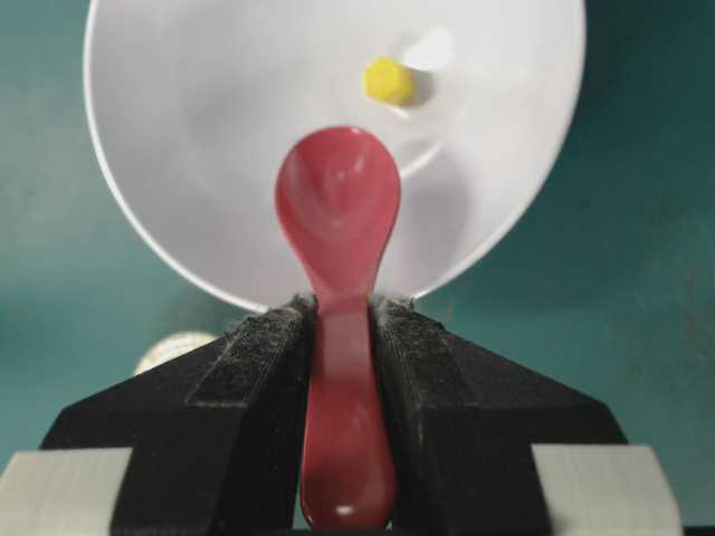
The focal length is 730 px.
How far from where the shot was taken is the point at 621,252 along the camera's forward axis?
255 mm

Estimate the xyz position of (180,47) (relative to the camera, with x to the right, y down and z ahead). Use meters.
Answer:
(-0.059, -0.078, 0.246)

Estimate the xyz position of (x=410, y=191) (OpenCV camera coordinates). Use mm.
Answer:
(19, -29, 244)

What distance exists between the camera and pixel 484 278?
27.1cm

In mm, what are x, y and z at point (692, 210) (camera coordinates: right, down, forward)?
(115, -23, 246)

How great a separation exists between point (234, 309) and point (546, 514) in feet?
0.791

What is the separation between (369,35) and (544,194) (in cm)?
8.5

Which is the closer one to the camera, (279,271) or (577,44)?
(577,44)

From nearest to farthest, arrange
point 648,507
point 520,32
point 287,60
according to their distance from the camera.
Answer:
1. point 648,507
2. point 520,32
3. point 287,60

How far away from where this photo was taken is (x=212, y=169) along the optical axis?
24.4 centimetres

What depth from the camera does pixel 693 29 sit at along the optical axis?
0.778 ft

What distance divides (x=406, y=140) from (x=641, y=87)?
0.081 m

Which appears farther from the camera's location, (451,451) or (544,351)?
(544,351)

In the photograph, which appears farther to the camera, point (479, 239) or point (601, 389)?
point (601, 389)

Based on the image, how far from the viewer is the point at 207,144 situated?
248mm

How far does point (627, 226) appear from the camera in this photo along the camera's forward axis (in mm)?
253

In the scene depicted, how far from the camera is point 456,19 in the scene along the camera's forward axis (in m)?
0.247

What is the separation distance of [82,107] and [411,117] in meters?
0.145

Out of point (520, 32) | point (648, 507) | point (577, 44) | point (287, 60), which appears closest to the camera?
point (648, 507)

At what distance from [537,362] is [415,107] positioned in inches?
4.10

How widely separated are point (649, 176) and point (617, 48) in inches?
1.76

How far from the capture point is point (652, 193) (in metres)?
0.249

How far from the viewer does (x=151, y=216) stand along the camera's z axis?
0.739 ft
